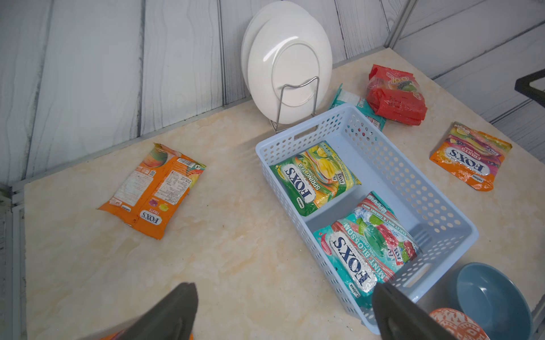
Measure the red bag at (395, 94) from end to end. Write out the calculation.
Physical size: about 14.3 cm
Edge pixels: (367, 88), (424, 102)
Size in pixels = sqrt((424 - 367)^2 + (102 - 88)^2) = 59 px
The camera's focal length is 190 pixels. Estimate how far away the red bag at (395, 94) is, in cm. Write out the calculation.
Depth = focal length * physical size / size in pixels = 190 * 14.3 / 59 = 46.1 cm
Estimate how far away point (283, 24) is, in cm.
34.3
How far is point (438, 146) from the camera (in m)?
0.499
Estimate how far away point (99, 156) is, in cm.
42.6
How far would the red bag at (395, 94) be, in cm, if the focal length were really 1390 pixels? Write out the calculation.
Depth = focal length * physical size / size in pixels = 1390 * 14.3 / 59 = 336.9 cm
